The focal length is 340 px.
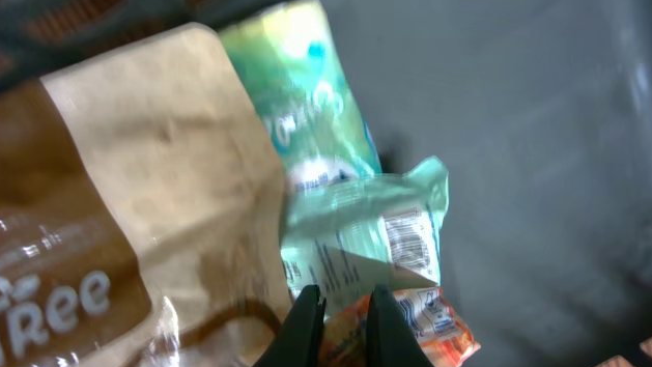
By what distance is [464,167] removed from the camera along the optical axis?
0.532 feet

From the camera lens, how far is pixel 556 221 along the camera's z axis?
0.175m

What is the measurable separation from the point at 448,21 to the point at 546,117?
68 millimetres

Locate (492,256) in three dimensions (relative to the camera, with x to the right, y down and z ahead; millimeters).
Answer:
(88, 39, 176)

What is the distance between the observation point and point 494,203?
16.9 centimetres

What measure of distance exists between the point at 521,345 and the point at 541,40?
16.5cm

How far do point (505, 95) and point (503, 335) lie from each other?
13.3 cm

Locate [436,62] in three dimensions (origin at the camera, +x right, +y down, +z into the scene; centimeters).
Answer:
(4.9, -5.3, 14.7)

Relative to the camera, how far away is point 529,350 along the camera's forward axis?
0.193 meters

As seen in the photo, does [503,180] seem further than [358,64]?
Yes

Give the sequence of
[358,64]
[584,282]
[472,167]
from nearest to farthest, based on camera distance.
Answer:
[358,64] → [472,167] → [584,282]

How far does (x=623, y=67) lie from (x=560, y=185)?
61mm

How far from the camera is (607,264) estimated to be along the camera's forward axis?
184 millimetres

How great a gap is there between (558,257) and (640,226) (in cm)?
4.8

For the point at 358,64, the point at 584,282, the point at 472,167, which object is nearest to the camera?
the point at 358,64

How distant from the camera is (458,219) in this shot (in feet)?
0.553

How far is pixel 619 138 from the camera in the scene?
167mm

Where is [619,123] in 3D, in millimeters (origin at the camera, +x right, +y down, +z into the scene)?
(146, -30, 165)

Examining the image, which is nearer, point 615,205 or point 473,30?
point 473,30

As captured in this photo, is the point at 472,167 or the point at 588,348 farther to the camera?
the point at 588,348

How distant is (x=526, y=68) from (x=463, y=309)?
0.413ft

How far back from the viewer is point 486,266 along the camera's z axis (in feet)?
0.581

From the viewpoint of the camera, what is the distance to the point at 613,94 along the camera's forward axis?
16.1 centimetres
